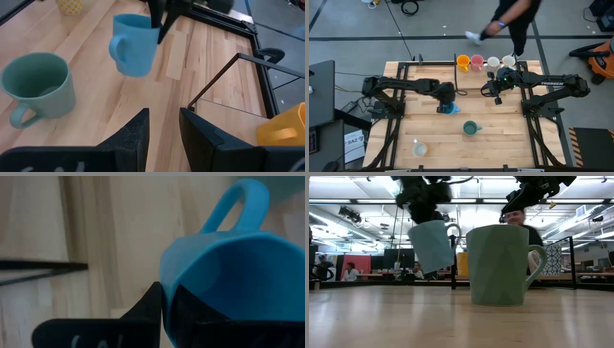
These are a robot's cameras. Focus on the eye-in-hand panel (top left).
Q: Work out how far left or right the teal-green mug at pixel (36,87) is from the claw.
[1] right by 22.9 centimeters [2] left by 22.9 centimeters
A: [2]
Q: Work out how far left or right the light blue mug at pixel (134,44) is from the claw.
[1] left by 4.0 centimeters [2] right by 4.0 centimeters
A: [1]
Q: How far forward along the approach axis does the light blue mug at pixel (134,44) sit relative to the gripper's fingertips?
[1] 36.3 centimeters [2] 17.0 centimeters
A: [2]
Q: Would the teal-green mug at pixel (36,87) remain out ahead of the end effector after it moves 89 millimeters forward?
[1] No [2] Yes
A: [2]
